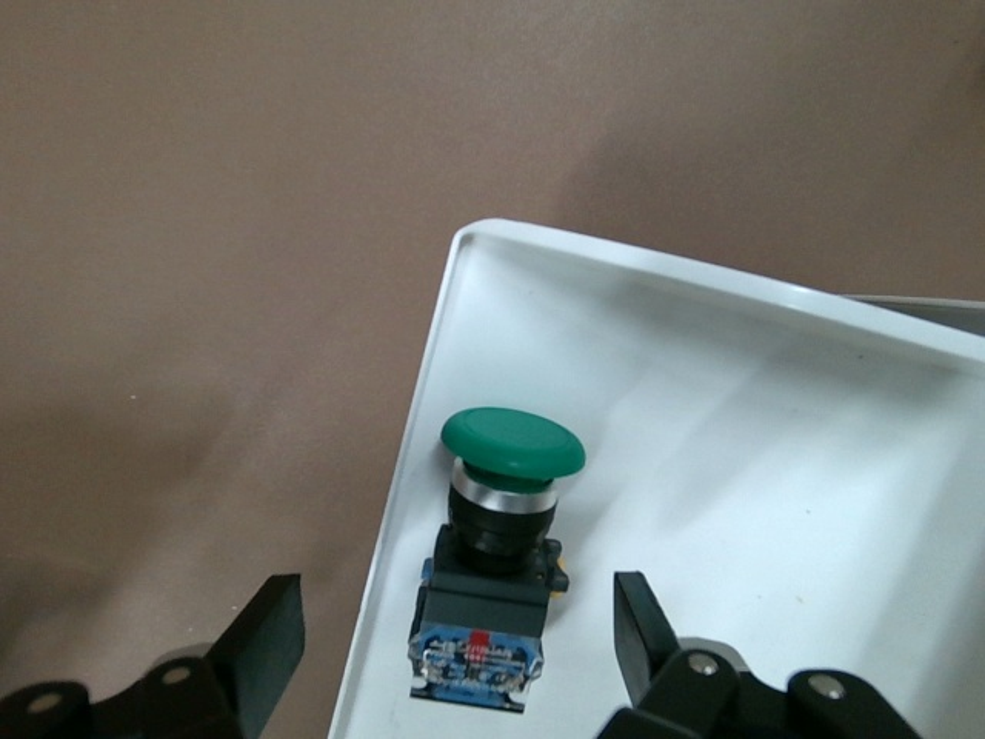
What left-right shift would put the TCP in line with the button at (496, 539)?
11 millimeters right, roughly.

